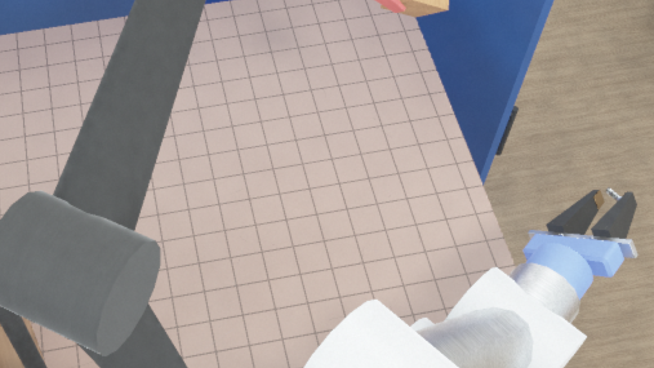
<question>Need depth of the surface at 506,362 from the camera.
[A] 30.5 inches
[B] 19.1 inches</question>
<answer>A</answer>
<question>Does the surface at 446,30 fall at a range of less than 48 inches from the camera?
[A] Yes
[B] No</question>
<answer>B</answer>
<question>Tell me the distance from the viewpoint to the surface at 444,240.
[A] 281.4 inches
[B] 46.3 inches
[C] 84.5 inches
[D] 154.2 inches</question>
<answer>B</answer>
